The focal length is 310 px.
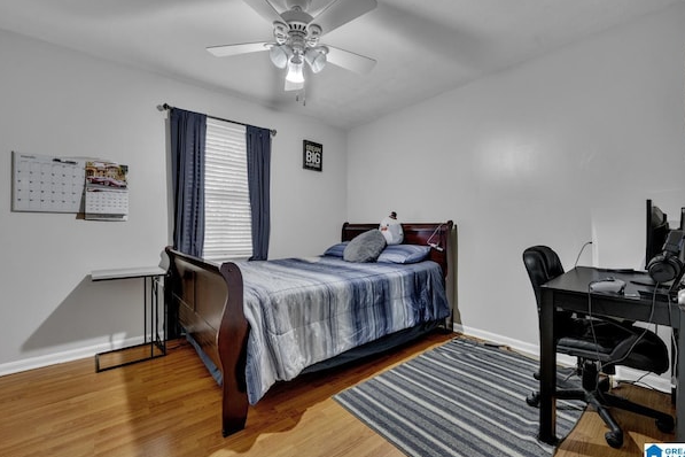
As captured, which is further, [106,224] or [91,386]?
[106,224]

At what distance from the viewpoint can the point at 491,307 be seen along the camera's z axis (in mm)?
2962

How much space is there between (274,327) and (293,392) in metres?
0.55

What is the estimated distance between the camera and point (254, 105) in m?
3.58

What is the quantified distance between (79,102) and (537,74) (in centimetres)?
386

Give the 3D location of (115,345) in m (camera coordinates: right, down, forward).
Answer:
(-1.99, 1.02, 2.75)

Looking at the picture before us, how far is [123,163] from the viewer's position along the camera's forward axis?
2777 mm

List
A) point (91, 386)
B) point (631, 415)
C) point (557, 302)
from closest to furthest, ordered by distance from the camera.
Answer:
point (557, 302), point (631, 415), point (91, 386)

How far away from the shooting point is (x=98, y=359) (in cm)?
250

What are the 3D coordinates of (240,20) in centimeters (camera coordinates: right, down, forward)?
(-71, -144, 214)

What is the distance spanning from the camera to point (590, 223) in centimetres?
237

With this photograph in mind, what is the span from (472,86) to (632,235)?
1870mm

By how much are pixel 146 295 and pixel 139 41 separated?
2.10 meters

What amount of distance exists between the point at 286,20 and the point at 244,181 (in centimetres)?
194

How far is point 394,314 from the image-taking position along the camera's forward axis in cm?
257

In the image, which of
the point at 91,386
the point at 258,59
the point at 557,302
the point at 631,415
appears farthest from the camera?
the point at 258,59

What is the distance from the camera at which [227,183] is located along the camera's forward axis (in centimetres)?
337

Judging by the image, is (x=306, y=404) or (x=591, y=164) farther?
(x=591, y=164)

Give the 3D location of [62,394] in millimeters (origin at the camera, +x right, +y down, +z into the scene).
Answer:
(-1805, 1067, 2030)

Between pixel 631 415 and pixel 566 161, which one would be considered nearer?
pixel 631 415

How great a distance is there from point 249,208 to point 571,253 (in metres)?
3.08

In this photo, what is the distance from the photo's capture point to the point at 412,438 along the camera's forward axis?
1629mm

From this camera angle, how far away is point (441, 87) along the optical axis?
3218 mm
